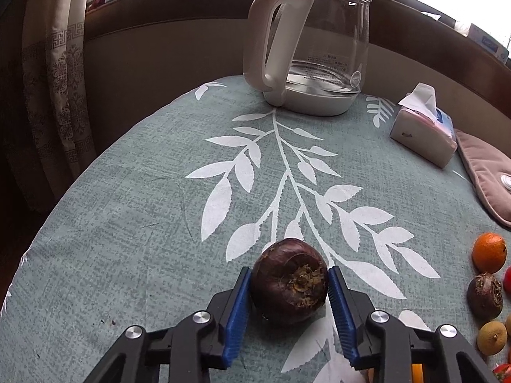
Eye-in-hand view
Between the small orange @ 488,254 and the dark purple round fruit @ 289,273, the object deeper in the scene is the small orange.
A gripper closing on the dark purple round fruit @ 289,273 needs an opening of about 1.6 in.
